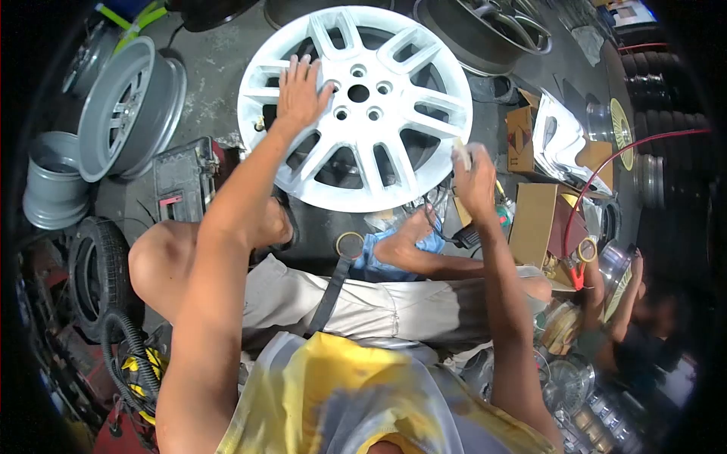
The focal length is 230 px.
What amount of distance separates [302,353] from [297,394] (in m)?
0.071

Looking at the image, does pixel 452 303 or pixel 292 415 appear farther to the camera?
pixel 452 303

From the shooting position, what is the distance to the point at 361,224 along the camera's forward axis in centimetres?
70.4

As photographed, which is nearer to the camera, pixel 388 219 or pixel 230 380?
pixel 230 380

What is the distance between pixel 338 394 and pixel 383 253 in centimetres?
46.2

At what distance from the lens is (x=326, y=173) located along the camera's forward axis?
65.9 cm

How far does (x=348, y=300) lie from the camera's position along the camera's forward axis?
1.272 ft

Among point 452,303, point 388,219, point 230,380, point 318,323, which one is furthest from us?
point 388,219

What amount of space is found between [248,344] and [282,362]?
0.077m

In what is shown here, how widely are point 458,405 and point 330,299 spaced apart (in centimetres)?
26.2

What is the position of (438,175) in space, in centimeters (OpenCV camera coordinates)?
(14.7, -12.9, 47.2)

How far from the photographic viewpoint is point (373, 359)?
30.3cm

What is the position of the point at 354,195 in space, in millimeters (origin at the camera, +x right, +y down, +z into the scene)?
(-30, -82, 463)

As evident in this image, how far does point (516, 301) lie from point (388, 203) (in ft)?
0.999

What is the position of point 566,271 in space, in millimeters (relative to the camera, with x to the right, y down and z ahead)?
(874, 155, 746)

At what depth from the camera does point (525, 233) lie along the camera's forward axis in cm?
67.6

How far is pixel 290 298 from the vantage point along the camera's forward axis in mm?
341

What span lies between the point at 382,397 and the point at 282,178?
415 millimetres

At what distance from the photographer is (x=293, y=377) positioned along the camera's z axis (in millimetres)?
207

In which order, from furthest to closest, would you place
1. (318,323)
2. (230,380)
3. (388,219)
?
(388,219)
(318,323)
(230,380)

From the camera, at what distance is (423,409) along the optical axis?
0.178m

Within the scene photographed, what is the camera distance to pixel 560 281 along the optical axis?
765 mm

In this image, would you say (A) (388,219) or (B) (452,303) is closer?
(B) (452,303)
